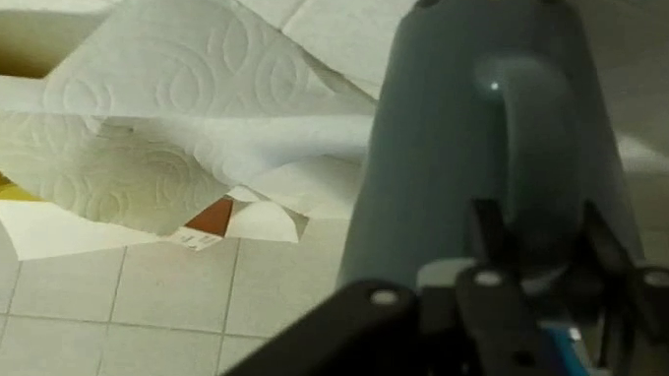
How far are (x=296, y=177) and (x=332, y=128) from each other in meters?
0.119

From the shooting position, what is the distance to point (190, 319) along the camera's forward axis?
0.603m

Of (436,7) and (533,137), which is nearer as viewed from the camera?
(533,137)

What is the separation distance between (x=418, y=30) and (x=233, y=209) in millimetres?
359

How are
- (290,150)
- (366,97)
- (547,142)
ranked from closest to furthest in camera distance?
(547,142)
(366,97)
(290,150)

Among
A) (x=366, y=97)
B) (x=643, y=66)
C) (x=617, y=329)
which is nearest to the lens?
(x=617, y=329)

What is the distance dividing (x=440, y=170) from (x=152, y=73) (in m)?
0.128

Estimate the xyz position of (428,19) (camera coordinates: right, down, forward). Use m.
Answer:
(0.029, -0.052, 0.217)

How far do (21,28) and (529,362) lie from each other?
0.276m

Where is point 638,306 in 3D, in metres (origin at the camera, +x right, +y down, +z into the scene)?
(0.051, 0.020, 0.117)

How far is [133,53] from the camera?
256mm

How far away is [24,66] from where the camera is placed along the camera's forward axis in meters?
0.347

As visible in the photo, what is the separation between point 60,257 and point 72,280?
27mm

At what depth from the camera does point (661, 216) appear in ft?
1.461

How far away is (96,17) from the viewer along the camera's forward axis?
286 mm

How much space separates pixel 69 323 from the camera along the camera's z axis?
25.57 inches

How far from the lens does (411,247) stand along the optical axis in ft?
0.591

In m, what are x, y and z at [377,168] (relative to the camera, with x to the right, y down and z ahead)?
(0.012, -0.006, 0.205)

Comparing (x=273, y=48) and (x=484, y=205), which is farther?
(x=273, y=48)

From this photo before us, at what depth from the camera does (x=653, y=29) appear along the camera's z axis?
23.2 centimetres

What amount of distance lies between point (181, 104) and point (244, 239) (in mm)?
329

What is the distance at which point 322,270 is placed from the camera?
571 millimetres

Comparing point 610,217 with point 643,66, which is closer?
point 610,217
